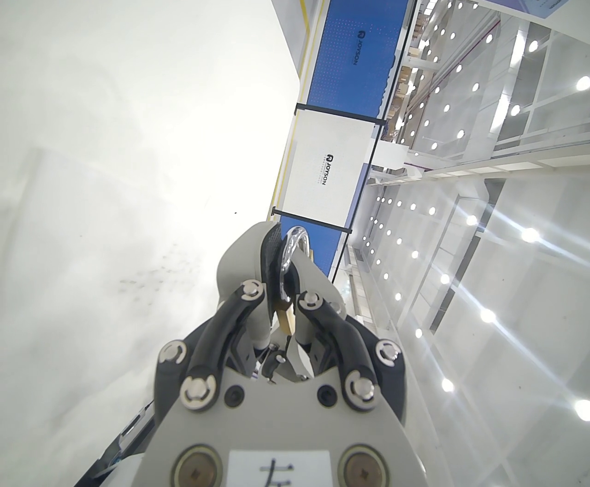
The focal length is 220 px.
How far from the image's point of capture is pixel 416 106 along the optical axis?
26.560ft

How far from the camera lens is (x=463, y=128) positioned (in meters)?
6.124

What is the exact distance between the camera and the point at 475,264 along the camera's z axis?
216.13 inches

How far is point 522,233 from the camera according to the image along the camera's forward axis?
4.521 metres

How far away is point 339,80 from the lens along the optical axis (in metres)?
2.673

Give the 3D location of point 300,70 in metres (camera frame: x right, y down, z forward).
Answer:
(0.159, -2.134, 2.618)

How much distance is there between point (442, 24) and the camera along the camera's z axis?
22.717 ft

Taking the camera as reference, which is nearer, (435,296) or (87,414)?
(87,414)

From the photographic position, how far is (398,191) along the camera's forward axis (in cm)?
882.6

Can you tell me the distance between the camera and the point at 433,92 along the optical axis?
748.4 cm

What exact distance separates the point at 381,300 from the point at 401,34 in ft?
25.788

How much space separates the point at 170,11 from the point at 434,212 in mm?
8549

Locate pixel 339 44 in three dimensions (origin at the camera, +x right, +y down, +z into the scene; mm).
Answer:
(625, -2415, 2539)

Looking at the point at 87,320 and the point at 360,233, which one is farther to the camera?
the point at 360,233

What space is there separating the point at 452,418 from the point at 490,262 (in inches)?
159.67

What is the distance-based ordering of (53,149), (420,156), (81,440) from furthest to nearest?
1. (420,156)
2. (81,440)
3. (53,149)

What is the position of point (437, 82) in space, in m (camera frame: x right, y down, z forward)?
(5.227, -5.639, 7.230)

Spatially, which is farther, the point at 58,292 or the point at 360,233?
the point at 360,233

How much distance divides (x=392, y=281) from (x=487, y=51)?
754.9cm

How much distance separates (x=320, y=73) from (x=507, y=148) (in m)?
5.294

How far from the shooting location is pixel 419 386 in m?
6.363

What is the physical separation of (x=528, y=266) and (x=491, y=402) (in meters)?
3.124

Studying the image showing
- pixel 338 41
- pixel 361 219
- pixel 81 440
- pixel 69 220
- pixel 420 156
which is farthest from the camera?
pixel 361 219
